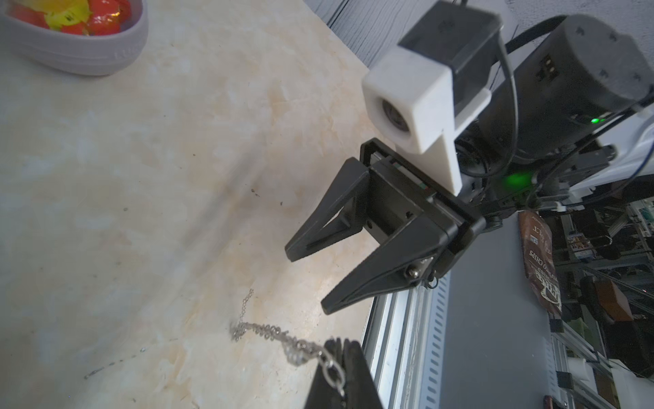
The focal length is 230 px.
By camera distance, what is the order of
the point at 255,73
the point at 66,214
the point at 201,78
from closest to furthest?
1. the point at 66,214
2. the point at 201,78
3. the point at 255,73

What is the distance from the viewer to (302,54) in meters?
0.40

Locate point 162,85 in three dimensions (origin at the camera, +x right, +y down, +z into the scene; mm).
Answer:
(-190, -134, 254)

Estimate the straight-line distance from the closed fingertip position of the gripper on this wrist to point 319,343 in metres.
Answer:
0.18

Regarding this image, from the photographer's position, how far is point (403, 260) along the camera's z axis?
0.13m

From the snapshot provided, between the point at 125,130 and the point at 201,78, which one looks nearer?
the point at 125,130

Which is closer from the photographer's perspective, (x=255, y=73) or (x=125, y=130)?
(x=125, y=130)

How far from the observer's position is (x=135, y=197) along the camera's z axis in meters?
0.21

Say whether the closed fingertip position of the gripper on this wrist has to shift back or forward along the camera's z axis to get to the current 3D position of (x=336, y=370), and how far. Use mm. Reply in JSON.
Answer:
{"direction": "back", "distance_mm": 22}

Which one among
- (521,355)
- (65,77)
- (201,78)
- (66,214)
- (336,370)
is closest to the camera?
(336,370)

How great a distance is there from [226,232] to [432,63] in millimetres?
229

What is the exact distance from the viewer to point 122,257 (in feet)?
0.63

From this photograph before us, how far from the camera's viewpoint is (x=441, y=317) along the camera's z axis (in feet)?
1.24

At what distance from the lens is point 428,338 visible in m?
0.35

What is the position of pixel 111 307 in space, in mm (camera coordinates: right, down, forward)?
(-175, 69, 179)

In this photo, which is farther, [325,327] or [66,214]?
[325,327]

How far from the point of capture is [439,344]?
35.7 centimetres

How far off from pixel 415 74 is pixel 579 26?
13.4 centimetres

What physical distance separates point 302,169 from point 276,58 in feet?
0.60

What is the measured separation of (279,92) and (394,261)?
31.1 cm

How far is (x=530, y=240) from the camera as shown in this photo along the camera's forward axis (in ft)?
2.03

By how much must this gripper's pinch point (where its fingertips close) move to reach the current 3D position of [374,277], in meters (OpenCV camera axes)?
(0.023, -0.017, 0.035)

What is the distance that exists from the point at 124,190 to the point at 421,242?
10.00 inches

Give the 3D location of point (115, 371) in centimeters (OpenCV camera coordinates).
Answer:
(-16.4, 11.0, 17.1)

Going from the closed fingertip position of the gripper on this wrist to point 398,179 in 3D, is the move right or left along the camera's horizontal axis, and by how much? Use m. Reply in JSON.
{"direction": "right", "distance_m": 0.043}

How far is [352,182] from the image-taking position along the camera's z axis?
0.521 ft

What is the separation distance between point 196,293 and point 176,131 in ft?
0.53
